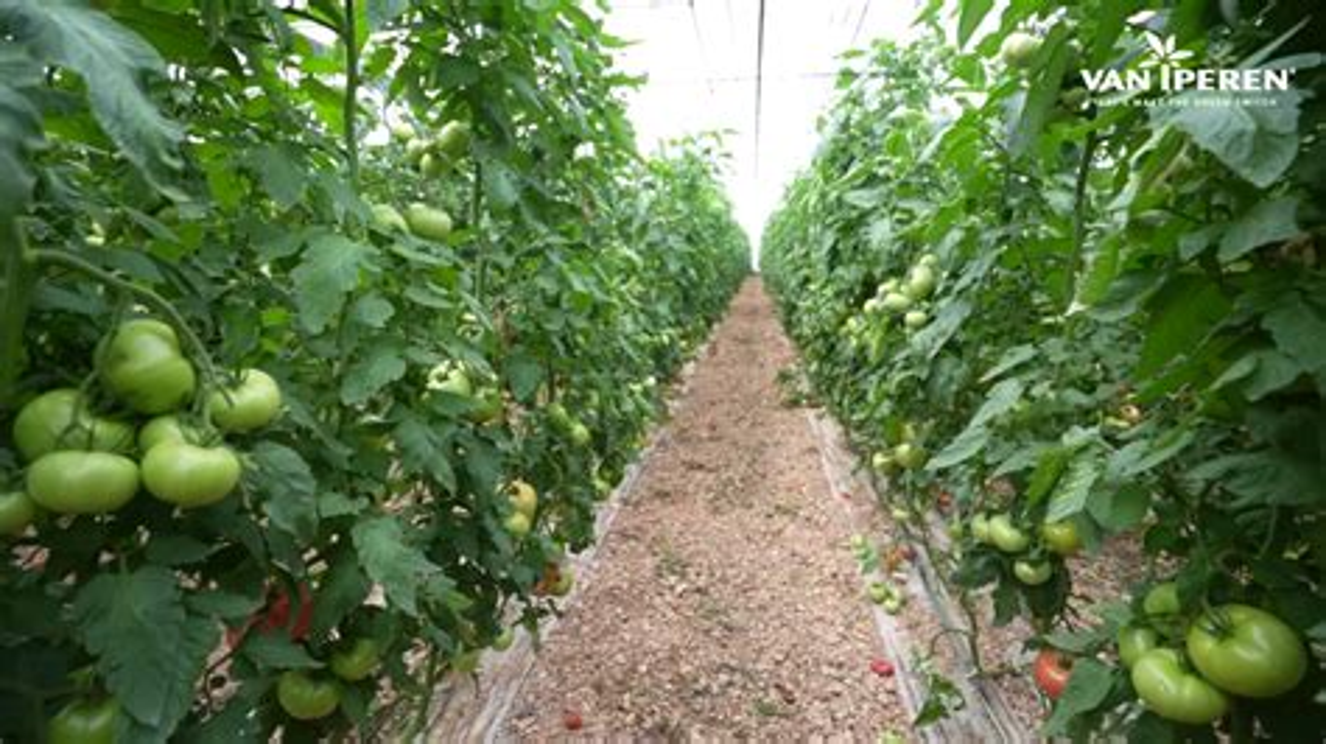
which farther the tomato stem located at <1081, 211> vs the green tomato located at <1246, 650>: The tomato stem.
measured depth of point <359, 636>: 83 centimeters.
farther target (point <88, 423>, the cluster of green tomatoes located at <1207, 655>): The cluster of green tomatoes located at <1207, 655>.
